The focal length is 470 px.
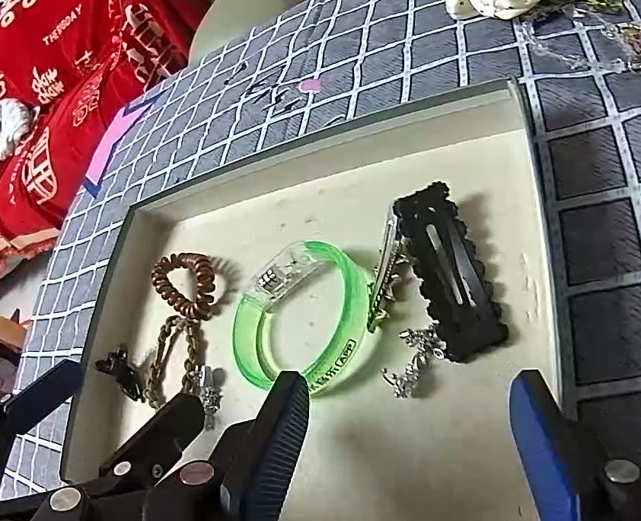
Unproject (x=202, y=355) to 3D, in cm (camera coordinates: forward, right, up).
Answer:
(26.5, -7.1, -5.4)

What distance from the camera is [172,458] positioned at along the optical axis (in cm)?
15.6

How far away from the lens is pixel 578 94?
0.205 meters

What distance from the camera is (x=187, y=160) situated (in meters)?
0.401

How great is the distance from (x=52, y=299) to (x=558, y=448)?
0.507m

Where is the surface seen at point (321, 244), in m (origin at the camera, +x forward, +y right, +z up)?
(0.224, 0.000, 0.008)

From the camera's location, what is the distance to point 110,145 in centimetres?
56.8

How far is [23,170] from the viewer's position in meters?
1.426

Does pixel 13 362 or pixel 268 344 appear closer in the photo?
pixel 268 344

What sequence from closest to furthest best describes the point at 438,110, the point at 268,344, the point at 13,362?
the point at 438,110 < the point at 268,344 < the point at 13,362

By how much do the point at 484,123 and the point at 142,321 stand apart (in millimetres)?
258

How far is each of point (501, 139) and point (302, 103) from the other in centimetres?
16.8

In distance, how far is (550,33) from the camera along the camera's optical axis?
23.7cm

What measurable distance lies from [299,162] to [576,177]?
0.154 meters

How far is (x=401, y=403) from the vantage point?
0.609 ft

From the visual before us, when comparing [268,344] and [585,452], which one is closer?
[585,452]

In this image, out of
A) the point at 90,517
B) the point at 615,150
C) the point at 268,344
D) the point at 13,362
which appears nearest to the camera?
the point at 90,517

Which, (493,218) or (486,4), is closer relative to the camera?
(493,218)

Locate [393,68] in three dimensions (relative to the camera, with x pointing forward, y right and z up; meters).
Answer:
(0.300, 0.046, 0.131)

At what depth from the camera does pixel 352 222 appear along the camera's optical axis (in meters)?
0.248

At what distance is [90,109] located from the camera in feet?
3.803

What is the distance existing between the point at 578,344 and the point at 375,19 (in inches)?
12.04

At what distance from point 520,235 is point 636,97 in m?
0.099
